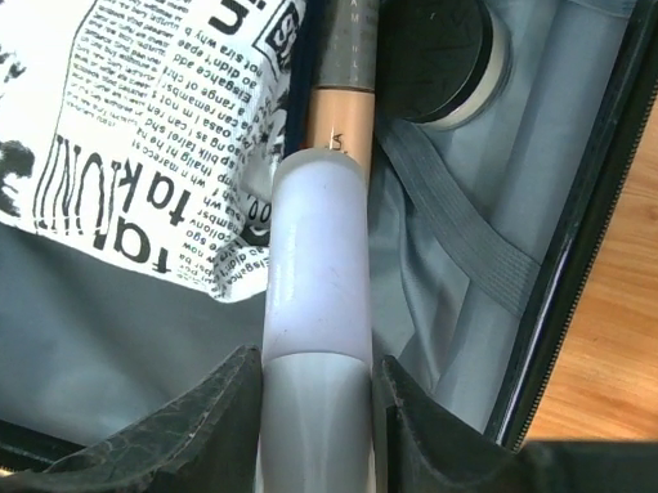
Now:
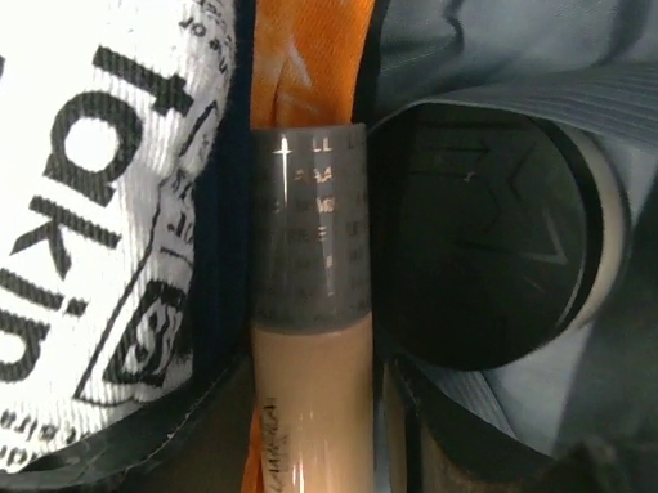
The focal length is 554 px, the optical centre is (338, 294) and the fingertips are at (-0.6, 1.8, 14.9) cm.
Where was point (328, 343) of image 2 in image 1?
[351, 96]
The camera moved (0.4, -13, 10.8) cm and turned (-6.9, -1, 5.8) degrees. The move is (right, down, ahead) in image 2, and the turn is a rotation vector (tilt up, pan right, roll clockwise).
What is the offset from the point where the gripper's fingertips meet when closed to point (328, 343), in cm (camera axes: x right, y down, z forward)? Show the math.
Match in image 1: (351, 96)
Lens distortion: small
With the camera's turn undone = (351, 96) rotated by (6.9, 1, -5.8) degrees = (337, 16)
Parallax in y = 16 - 343 = -327 px
Pixels from centre = 16 - 294 = -278 px
Depth = (focal length * move down - pixels from centre * move ahead) / parallax = (554 * (-13) - (-278) * 10.8) / (-327) = (-7202 - (-3002.4)) / (-327) = -4199.6 / (-327) = 12.8 cm
Right of the camera = (x - centre x) * depth / focal length = (328 - 338) * 12.8 / 554 = -0.2 cm
Down from the camera = (y - centre y) * depth / focal length = (343 - 294) * 12.8 / 554 = 1.1 cm
From the fingertips = (right, down, depth) - fingertips = (-0.2, 1.1, 12.8) - (-0.6, 1.8, 14.9) = (0.4, -0.7, -2.1) cm
Between the fingers? no
